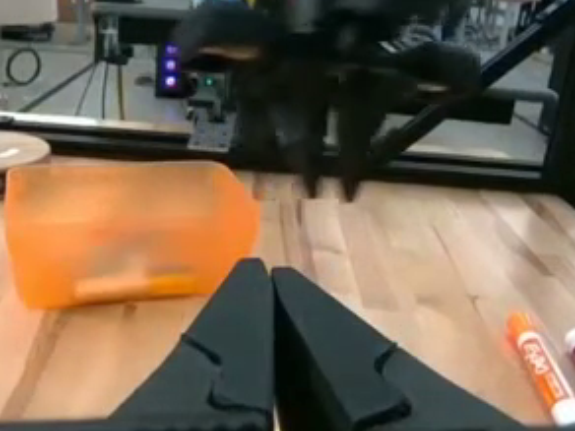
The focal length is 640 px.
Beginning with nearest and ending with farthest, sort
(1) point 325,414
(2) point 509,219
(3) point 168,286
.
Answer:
(1) point 325,414
(3) point 168,286
(2) point 509,219

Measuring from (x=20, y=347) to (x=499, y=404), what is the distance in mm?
263

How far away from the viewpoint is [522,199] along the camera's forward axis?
0.667 metres

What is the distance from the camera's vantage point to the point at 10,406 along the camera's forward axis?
11.84 inches

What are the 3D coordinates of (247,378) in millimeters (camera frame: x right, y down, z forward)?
(-4, 17, 67)

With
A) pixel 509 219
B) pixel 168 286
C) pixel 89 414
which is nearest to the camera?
pixel 89 414

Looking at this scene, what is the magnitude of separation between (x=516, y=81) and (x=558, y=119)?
0.121m

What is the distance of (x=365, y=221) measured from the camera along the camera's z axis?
22.55 inches

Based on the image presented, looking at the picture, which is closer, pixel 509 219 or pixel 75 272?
pixel 75 272

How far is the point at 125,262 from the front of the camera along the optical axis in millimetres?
411

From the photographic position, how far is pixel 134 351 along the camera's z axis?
0.347m

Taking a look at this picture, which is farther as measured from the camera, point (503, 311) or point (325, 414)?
point (503, 311)

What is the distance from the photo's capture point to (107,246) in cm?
40.5

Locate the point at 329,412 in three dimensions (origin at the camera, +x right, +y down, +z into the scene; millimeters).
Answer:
(4, 21, 71)

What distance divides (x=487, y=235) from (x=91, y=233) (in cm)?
34.5

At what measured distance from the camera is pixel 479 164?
0.726 metres

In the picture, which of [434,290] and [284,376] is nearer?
[284,376]

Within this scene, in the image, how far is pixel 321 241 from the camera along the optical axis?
53.4cm

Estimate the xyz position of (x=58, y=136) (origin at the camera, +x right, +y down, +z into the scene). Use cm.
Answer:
(-24.7, -8.5, 65.9)

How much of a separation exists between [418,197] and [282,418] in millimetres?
561

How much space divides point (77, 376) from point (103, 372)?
0.043 ft

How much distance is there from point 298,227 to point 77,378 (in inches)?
10.53

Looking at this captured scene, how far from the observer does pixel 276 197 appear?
0.600m
